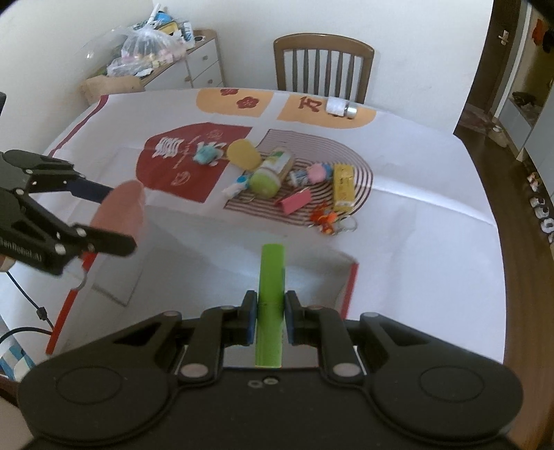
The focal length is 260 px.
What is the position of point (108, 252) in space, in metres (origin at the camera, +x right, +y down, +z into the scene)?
(-0.119, 0.011, 0.159)

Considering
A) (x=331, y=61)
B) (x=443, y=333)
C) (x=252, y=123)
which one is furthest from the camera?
(x=331, y=61)

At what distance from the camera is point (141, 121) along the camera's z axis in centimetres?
57.0

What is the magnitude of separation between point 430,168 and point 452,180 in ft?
0.17

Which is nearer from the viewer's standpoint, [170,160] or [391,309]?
[391,309]

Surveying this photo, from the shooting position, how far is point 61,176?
169 mm

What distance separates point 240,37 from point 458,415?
1.40 m

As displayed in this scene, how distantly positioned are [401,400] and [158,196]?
1.466ft

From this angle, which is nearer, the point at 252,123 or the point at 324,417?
the point at 324,417

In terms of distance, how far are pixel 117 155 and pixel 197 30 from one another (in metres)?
0.96

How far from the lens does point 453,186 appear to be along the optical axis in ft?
1.30

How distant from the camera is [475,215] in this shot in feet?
1.17

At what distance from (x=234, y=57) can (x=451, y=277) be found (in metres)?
1.34

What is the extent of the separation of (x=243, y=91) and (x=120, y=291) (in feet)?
1.83

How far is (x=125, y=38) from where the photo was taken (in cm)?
67.5

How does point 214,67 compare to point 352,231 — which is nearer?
point 352,231

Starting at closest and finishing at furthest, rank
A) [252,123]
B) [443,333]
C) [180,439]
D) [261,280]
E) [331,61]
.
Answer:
1. [180,439]
2. [261,280]
3. [443,333]
4. [252,123]
5. [331,61]

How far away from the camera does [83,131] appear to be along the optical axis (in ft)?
1.99

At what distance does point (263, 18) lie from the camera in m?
0.87

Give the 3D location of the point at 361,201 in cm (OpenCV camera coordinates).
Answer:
(14.1, -5.6, 38.9)

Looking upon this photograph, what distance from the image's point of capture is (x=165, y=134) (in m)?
0.51

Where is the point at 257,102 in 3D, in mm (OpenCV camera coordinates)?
(-37, -328, 567)

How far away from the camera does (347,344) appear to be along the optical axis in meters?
0.07
